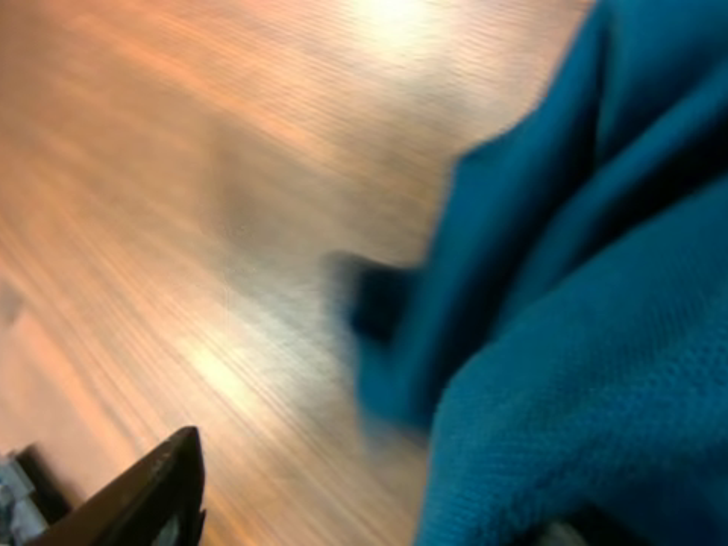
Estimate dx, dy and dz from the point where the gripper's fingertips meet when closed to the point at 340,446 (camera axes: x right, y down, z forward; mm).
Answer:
(-9, 55, 159)

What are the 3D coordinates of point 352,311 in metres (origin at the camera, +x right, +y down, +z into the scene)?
(-0.006, 0.019, 0.243)

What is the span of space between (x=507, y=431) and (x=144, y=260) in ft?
0.990

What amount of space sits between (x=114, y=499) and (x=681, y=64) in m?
0.192

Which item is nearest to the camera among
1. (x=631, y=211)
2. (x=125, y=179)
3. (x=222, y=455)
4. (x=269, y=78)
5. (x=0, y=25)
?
(x=631, y=211)

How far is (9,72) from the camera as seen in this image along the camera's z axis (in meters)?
0.400

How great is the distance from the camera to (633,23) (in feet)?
0.539

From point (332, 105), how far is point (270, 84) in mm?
43

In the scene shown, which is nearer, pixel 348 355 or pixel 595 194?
pixel 595 194

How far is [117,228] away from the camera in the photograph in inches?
13.31

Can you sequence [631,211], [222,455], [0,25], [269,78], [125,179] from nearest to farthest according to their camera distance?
[631,211]
[269,78]
[222,455]
[125,179]
[0,25]

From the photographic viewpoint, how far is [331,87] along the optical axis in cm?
23.9

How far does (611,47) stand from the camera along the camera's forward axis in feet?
0.554

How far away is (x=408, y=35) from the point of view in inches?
8.52

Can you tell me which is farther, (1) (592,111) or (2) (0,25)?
(2) (0,25)

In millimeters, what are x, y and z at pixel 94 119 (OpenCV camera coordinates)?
(-192, -110, 343)

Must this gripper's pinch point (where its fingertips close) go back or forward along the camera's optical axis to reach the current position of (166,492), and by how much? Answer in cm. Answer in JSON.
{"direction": "back", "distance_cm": 2.1}

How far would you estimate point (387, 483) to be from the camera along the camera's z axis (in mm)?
240

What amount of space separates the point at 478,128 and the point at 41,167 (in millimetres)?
357

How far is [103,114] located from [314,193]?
0.193 metres

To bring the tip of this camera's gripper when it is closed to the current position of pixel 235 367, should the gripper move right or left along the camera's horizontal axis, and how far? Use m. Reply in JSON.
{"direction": "left", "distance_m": 0.073}

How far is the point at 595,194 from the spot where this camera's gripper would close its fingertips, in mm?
131

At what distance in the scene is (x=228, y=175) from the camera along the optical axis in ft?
0.916

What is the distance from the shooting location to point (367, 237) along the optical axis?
23.5cm

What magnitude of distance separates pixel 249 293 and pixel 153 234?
91 millimetres

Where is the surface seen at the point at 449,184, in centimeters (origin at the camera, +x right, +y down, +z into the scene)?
(3.7, -3.8, 21.2)
